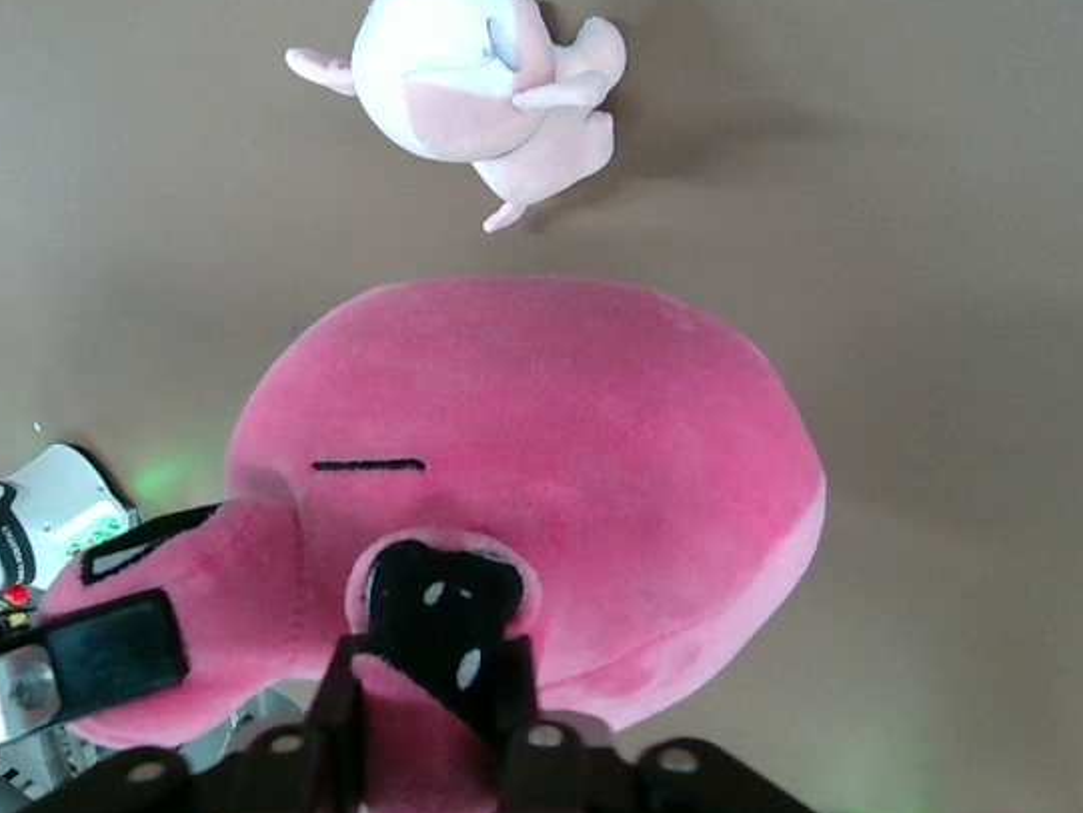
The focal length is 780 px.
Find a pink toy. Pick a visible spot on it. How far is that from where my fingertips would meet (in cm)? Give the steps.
Where the fingertips would meet: pixel (434, 675), depth ≈ 16.4 cm
Pink toy: pixel (461, 75), depth ≈ 36.3 cm
Forward = object depth - fingertip depth = 36.3 - 16.4 = 19.9 cm
Right of the fingertips ≈ 0.0 cm
Down from the fingertips ≈ -21.0 cm
Distance = √(forward² + right² + down²) = √(19.9² + 0.0² + (-21.0)²) = 28.9 cm
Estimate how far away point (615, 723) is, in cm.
17.2
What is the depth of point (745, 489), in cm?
17.8
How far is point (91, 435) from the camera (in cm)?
97.5
